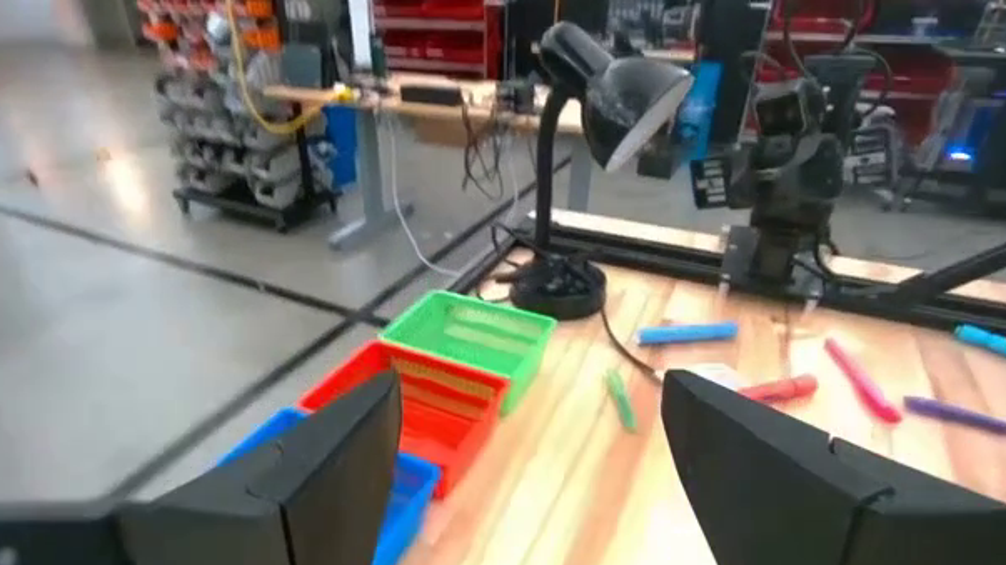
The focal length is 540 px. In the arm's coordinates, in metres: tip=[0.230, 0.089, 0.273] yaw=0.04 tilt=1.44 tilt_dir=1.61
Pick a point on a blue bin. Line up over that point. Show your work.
Blue bin: pixel (414, 472)
Going straight down, the gripper lands: below the picture
Gap right in the picture ~ -0.061 m
Gap up in the picture ~ 0.209 m
Picture right, in the arm's axes = (cos(yaw), sin(yaw)) = (cos(0.04), sin(0.04)) = (0.999, 0.040)
Picture up, in the arm's axes = (-sin(yaw), cos(yaw)) = (-0.040, 0.999)
Move = gap right * picture right + gap up * picture up = -0.061 * (0.999, 0.040) + 0.209 * (-0.040, 0.999) = (-0.069, 0.206) m
Goal = tip + move = (0.230, 0.089) + (-0.069, 0.206) = (0.161, 0.295) m
Length of the move = sqrt((-0.069)**2 + 0.206**2) = 0.217 m
Lined up to begin with (within 0.02 m)? 0.217 >= 0.02, so no
